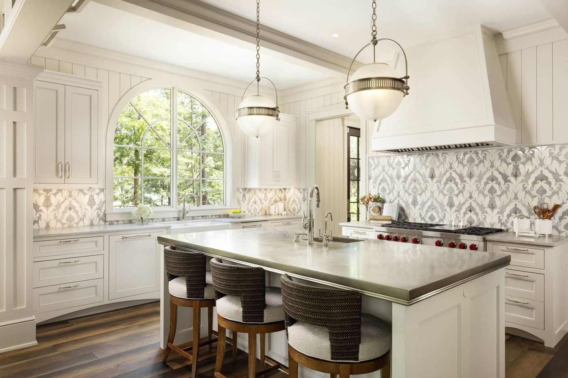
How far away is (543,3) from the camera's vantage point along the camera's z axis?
104 inches

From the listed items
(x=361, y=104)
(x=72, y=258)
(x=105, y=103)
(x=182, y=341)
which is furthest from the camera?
(x=105, y=103)

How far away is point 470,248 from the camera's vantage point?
11.8 feet

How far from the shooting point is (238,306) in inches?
87.9

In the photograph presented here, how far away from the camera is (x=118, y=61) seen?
489 centimetres

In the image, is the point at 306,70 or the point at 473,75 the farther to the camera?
the point at 306,70

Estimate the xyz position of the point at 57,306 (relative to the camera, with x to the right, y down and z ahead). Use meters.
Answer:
(-2.34, 1.21, 3.89)

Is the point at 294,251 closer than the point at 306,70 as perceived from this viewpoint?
Yes

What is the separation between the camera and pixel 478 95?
3.77m

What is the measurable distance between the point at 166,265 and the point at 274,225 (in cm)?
322

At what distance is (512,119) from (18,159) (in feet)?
15.9

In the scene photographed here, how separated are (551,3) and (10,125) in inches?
173

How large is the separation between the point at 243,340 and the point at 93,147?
300cm

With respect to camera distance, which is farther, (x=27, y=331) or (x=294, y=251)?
(x=27, y=331)

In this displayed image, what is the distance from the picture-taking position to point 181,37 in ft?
14.1

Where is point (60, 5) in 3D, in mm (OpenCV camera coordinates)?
(-1384, -1132, 2332)

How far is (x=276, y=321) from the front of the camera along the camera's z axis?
2211 mm

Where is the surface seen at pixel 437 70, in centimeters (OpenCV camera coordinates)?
(167, -129, 411)

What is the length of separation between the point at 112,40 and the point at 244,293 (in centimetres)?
371

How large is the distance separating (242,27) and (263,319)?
296cm

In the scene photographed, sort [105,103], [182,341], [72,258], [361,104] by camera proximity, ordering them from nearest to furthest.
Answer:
[361,104] < [182,341] < [72,258] < [105,103]

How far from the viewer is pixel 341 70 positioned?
4977 mm

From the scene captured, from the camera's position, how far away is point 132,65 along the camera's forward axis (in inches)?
198
